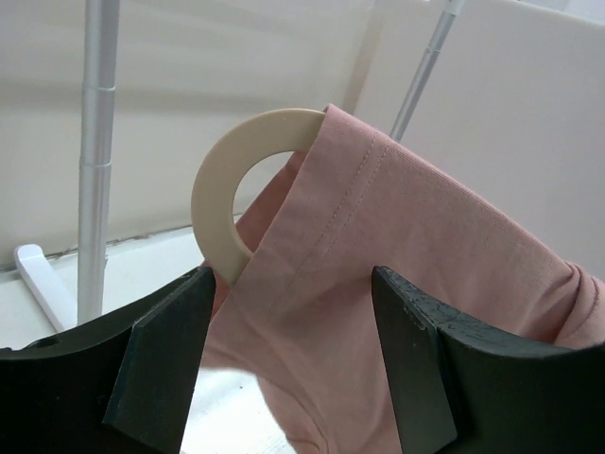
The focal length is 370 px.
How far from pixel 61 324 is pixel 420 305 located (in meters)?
0.471

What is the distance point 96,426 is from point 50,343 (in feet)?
0.061

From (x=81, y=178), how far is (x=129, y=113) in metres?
0.246

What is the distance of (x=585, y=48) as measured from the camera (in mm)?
565

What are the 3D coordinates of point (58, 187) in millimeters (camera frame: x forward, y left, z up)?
(498, 336, 61)

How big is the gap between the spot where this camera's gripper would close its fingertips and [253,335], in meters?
0.033

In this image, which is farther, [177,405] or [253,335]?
[253,335]

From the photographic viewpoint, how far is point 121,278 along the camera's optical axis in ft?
1.776

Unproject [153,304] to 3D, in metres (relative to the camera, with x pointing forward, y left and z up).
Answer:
(0.100, 0.041, -0.020)

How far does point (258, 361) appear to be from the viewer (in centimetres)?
16.4

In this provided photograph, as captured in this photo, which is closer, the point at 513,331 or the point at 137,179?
the point at 513,331

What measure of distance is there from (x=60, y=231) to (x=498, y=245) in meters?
0.581

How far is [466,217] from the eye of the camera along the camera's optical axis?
0.145m

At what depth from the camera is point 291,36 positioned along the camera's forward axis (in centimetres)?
63.7

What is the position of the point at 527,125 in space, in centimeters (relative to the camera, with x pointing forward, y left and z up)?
(64.1, -38.8, 18.7)

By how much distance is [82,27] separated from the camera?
41.8cm

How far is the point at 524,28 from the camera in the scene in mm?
609

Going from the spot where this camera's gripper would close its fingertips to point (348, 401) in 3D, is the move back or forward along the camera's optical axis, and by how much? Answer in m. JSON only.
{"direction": "forward", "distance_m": 0.020}

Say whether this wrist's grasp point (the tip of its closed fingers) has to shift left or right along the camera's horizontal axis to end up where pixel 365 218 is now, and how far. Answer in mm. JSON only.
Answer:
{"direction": "right", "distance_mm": 29}

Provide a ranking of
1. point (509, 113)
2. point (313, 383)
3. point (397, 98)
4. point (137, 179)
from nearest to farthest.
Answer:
1. point (313, 383)
2. point (137, 179)
3. point (509, 113)
4. point (397, 98)

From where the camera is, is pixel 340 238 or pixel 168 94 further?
pixel 168 94

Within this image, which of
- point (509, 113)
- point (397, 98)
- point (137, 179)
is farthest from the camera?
point (397, 98)

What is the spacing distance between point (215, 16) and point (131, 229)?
1.174ft

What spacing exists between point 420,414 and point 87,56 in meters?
0.296

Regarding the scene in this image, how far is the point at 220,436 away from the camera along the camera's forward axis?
0.409m

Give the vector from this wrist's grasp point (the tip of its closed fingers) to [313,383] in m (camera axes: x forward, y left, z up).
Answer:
(0.018, -0.010, -0.052)

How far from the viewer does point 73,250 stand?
0.559 meters
